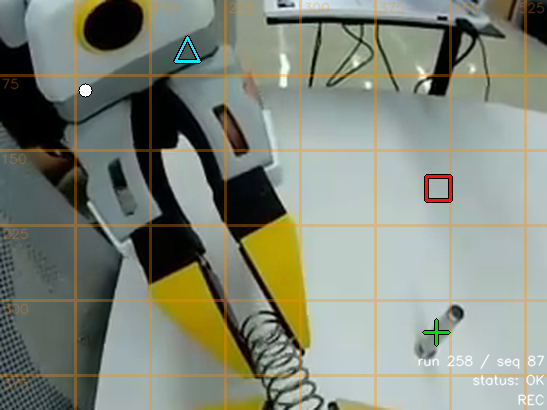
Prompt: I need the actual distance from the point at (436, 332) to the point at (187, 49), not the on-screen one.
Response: 218 mm

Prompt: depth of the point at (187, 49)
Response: 147 mm

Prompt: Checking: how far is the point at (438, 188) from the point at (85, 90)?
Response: 342 mm

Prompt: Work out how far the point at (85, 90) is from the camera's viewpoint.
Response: 135 mm

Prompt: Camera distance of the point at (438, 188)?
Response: 369 mm

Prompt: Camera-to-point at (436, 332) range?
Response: 221 mm

